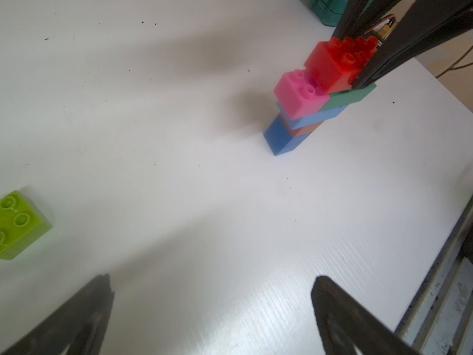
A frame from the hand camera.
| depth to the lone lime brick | 14.3 cm |
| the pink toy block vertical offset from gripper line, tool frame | Up 4.7 cm |
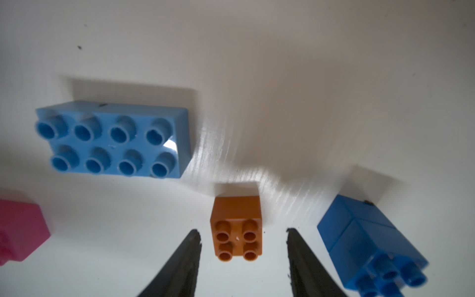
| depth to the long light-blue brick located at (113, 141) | 8.0 cm |
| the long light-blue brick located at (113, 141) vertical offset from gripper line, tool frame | Up 5.4 cm |
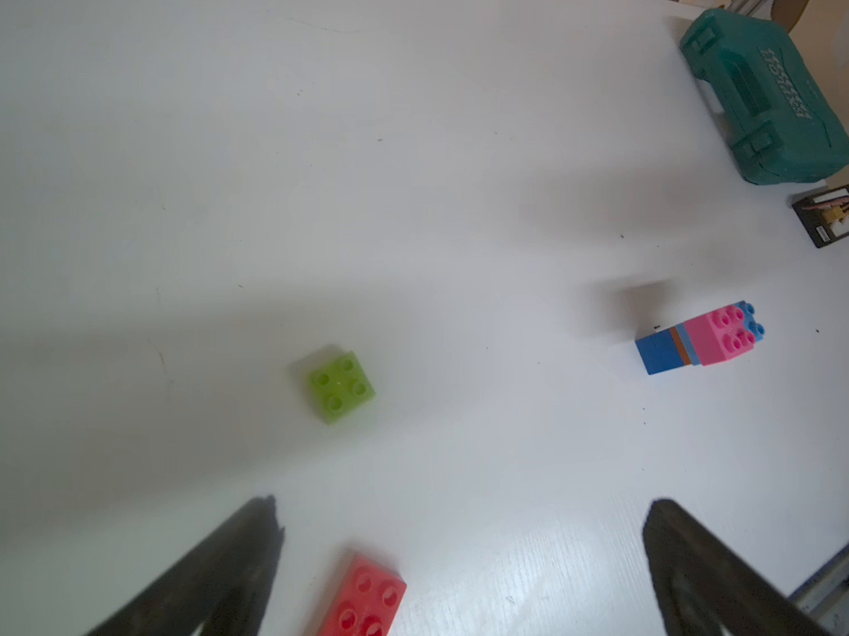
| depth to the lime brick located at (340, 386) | 22.9 cm |
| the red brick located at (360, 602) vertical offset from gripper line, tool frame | Down 13.7 cm |
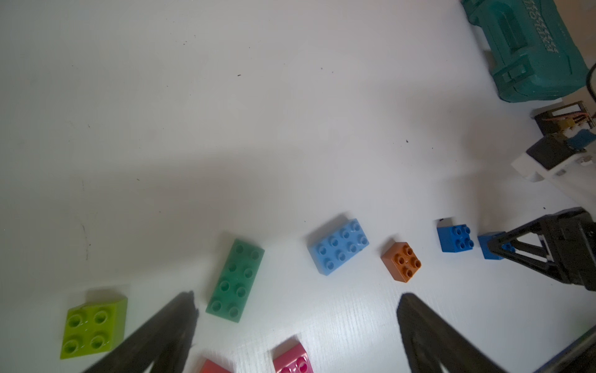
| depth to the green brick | 19.2 cm |
